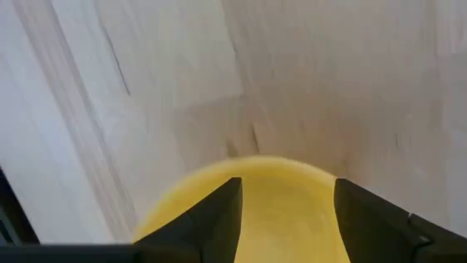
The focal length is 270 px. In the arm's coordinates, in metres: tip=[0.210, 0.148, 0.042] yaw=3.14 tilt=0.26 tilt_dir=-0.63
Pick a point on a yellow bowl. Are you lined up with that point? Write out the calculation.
Yellow bowl: at (296, 195)
Spot straight below the gripper: (300, 170)
Offset right in the picture ≈ -0.002 m
Offset up in the picture ≈ -0.015 m
Picture right, in the arm's axes = (cos(yaw), sin(yaw)) = (cos(3.14), sin(3.14)) = (-1.000, 0.002)
Picture up, in the arm's axes = (-sin(yaw), cos(yaw)) = (-0.002, -1.000)
Move = offset right × picture right + offset up × picture up = -0.002 × (-1.000, 0.002) + (-0.015) × (-0.002, -1.000) = (0.002, 0.015) m
Target = tip + move = (0.210, 0.148) + (0.002, 0.015) = (0.212, 0.163) m
Length of the move = √(0.002² + 0.015²) = 0.015 m
Lined up (within 0.02 m)? 0.015 < 0.02, so yes
